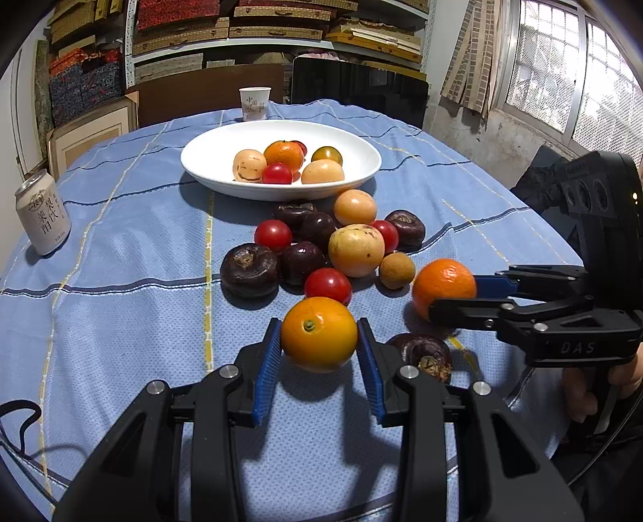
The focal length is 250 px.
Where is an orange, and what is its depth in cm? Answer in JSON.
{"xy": [318, 329], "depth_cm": 9.9}
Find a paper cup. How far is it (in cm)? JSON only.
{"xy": [253, 96], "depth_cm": 43.3}
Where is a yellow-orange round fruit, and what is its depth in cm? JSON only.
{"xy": [286, 153], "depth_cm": 24.5}
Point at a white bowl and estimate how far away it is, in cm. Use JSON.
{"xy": [208, 156], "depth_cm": 28.5}
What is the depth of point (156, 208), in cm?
22.5
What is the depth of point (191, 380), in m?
0.117
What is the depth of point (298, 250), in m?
0.166
